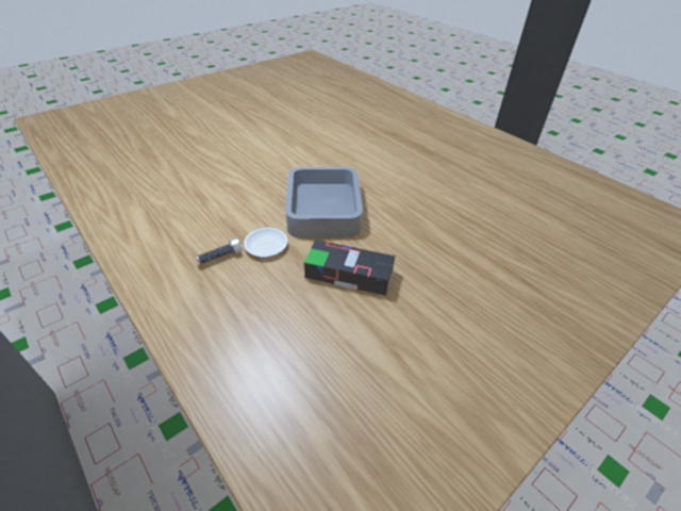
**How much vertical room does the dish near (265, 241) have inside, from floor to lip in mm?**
9

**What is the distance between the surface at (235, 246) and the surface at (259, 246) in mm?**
41

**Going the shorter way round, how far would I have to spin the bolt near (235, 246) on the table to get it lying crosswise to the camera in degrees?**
34

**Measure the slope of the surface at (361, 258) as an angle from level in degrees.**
0

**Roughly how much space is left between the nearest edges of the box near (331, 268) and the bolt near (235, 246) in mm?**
108

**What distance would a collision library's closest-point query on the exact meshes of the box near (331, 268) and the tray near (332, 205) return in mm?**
41

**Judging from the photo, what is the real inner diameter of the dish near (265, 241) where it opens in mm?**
61

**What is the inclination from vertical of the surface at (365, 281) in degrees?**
1

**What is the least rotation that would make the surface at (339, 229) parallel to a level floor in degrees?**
90

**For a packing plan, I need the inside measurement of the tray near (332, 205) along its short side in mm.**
107

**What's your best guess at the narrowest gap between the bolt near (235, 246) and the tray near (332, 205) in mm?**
84

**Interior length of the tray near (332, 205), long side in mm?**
137

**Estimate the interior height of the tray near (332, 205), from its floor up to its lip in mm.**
31

